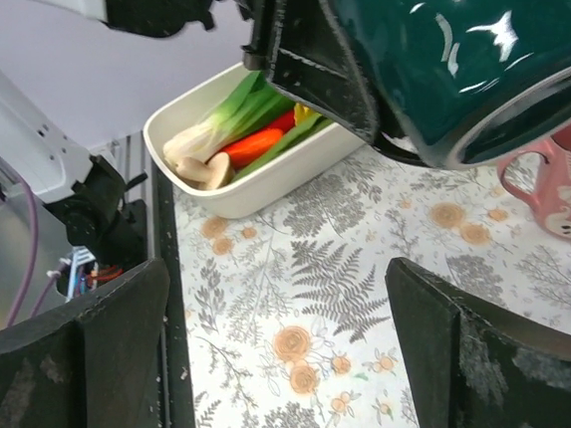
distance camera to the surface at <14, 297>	23.9 in
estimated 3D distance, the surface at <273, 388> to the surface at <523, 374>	15.4 in
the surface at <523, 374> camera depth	2.6 in
